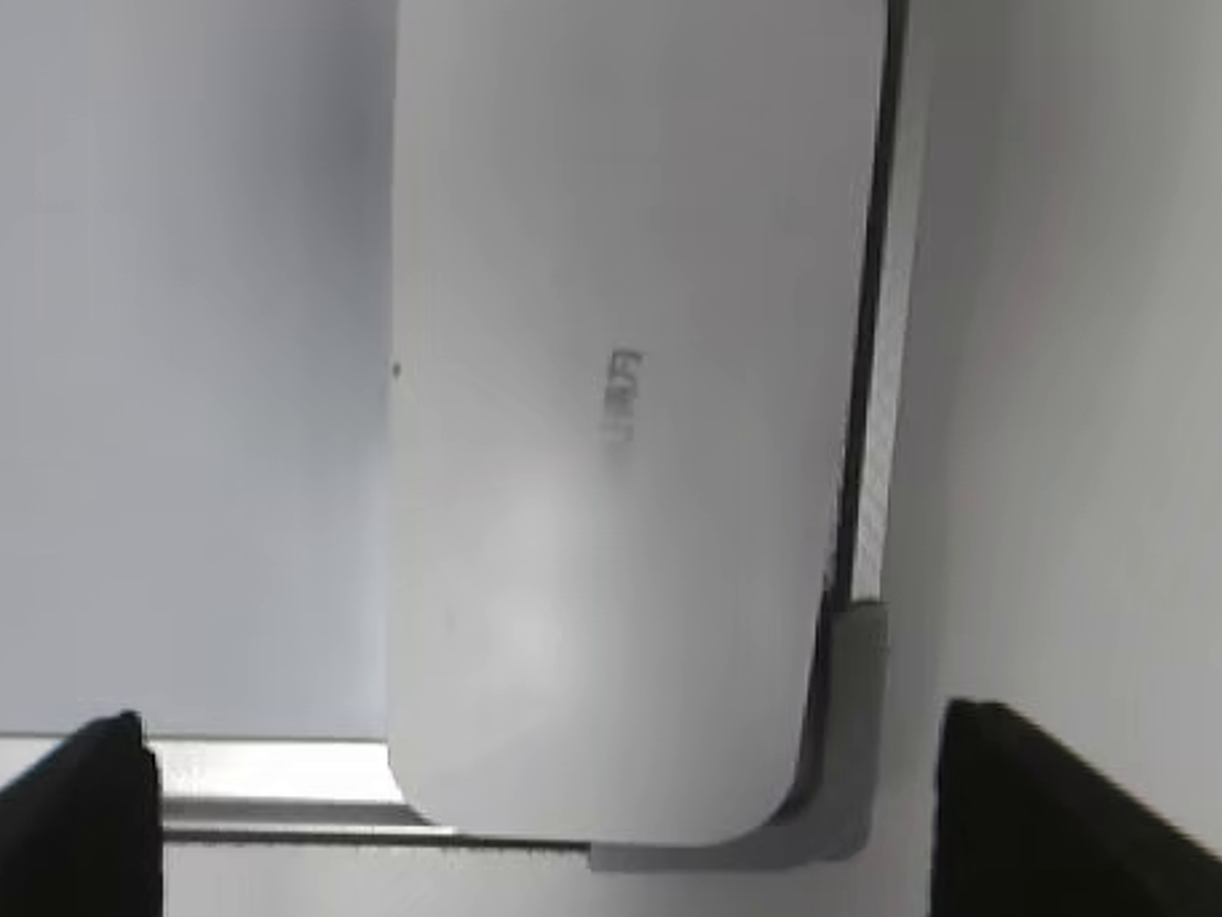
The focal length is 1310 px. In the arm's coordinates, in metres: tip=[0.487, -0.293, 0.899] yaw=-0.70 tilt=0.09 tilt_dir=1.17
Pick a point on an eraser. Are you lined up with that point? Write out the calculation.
Eraser: at (616, 372)
Going straight down, the gripper lands at: (544, 535)
Error right in the picture ≈ 0.009 m
Error up in the picture ≈ 0.023 m
Picture right, in the arm's axes = (cos(yaw), sin(yaw)) = (cos(-0.70), sin(-0.70)) = (0.765, -0.644)
Picture up, in the arm's axes = (-sin(yaw), cos(yaw)) = (0.644, 0.765)
Move = error right × picture right + error up × picture up = 0.009 × (0.765, -0.644) + 0.023 × (0.644, 0.765) = (0.022, 0.012) m
Goal = tip + move = (0.487, -0.293) + (0.022, 0.012) = (0.509, -0.281) m
Distance to move = √(0.022² + 0.012²) = 0.025 m
Lined up (within 0.02 m)? 0.025 ≥ 0.02, so no
